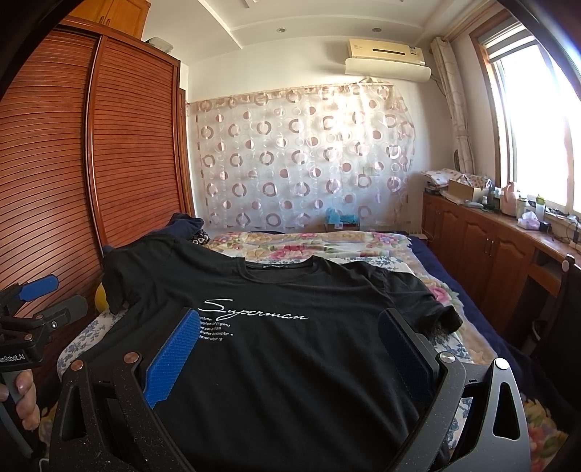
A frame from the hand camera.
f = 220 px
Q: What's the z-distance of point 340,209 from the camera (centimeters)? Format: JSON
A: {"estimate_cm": 217}
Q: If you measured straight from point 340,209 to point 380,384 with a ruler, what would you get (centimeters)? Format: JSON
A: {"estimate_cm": 207}
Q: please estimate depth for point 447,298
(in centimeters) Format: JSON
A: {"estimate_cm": 73}
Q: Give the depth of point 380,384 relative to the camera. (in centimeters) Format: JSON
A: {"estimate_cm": 21}
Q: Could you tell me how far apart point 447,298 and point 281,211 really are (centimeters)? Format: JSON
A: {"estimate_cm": 178}
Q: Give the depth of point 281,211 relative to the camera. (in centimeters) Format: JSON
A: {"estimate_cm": 226}
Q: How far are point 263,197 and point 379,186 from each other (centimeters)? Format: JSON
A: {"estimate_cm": 116}
